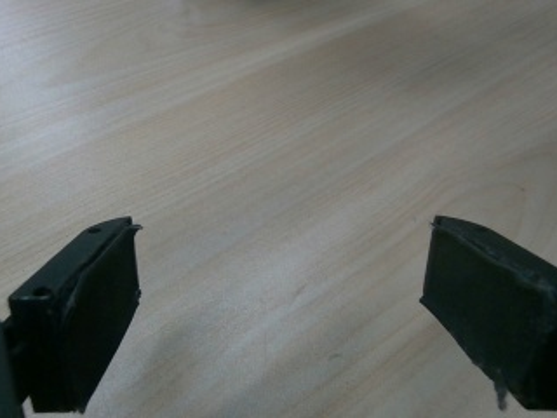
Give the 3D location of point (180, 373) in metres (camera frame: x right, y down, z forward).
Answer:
(-0.029, 0.049, 0.110)

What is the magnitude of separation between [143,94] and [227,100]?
4.3 cm

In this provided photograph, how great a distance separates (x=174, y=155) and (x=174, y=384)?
0.094 meters

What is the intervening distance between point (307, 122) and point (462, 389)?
123 millimetres

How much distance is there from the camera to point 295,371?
0.114 metres

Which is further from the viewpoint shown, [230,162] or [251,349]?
[230,162]

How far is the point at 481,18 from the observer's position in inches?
10.05

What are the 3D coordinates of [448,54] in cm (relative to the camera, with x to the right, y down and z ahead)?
(9.8, -9.0, 22.6)

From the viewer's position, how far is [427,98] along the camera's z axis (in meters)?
0.200

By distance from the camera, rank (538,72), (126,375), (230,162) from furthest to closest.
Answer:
(538,72), (230,162), (126,375)

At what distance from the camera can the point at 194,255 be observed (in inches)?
5.31

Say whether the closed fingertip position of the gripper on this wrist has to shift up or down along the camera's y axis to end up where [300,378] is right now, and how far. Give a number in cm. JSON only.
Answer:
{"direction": "down", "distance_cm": 4.3}

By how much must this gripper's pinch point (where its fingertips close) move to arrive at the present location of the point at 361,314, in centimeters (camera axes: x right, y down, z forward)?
(2.5, 2.7, 1.3)

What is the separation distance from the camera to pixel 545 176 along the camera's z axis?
0.172m

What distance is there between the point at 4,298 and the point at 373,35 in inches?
9.12

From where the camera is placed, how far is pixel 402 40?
0.232 m

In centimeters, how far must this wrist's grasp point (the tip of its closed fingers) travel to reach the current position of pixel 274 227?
3.1

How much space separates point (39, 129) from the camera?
0.546 feet

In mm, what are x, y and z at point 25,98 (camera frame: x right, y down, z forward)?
(-126, -55, 179)

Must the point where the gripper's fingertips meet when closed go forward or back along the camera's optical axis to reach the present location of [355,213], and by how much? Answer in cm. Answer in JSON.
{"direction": "forward", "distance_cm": 3.8}

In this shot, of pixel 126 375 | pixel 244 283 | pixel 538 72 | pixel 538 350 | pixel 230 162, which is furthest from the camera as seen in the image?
pixel 538 72

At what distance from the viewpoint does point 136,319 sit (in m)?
0.119

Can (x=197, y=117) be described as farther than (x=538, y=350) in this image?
Yes

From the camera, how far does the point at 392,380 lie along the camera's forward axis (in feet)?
0.378

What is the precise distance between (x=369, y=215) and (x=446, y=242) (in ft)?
0.208

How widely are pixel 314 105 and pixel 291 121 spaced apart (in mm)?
17

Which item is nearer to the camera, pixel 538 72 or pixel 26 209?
pixel 26 209
